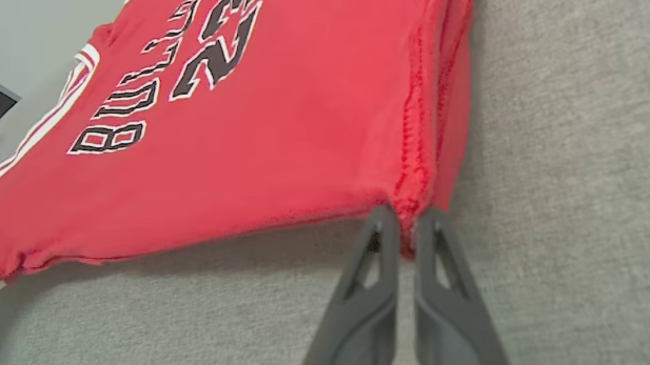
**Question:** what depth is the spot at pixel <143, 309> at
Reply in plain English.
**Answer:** The spot at pixel <143, 309> sits 228 millimetres from the camera.

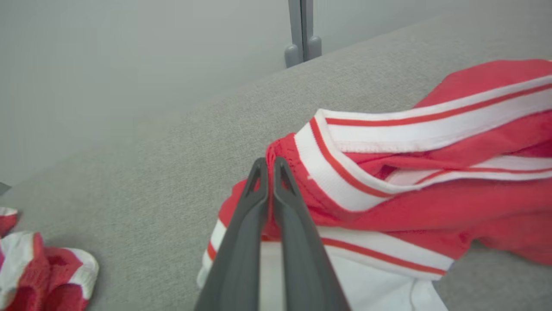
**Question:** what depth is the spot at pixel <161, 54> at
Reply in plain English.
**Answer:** The spot at pixel <161, 54> sits 475 millimetres from the camera.

